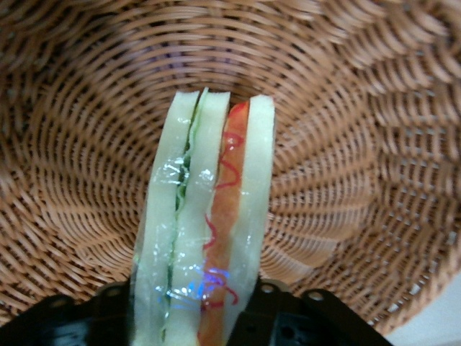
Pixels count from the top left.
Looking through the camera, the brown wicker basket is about 18 centimeters away.
